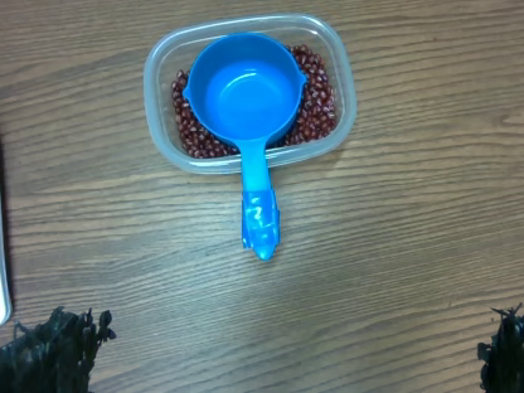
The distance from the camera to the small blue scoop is thirty-six centimetres.
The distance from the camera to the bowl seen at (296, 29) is thirty-three centimetres.
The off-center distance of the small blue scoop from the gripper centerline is five centimetres to the left.
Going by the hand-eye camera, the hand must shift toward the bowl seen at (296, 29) up.
